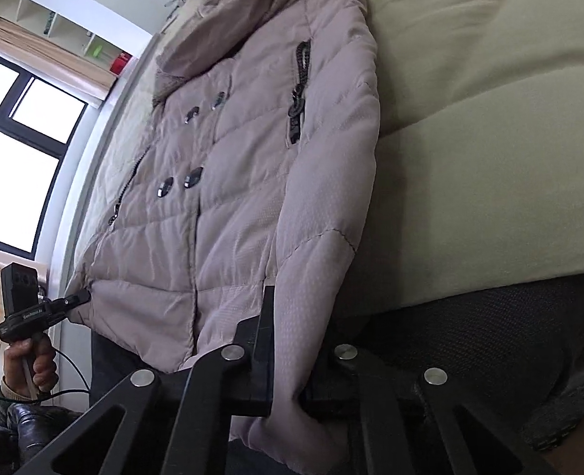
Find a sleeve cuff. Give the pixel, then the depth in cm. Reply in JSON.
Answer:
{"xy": [290, 432], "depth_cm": 7.1}

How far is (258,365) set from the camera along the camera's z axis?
81 mm

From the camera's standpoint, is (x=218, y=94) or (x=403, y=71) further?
(x=218, y=94)

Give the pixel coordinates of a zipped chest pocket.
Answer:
[297, 105]

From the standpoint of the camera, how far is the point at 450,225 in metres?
0.14

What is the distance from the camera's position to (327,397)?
0.233 ft

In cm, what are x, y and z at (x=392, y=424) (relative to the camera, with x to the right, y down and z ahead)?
(2.2, 4.2, 5.4)

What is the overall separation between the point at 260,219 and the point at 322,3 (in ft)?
0.88

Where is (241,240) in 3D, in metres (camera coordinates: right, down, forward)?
(-0.039, 0.003, 0.229)

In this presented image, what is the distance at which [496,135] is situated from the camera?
0.441 feet

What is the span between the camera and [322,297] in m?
0.10

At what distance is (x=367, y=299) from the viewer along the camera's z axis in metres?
0.15

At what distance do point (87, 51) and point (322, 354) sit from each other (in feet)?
9.68

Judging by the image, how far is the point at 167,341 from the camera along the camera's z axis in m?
0.24

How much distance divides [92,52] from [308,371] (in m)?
2.96

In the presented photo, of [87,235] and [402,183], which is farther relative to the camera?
[87,235]

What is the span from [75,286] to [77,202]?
1.21 metres

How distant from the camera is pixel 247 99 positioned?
0.962 feet

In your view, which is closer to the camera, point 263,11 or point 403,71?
point 403,71
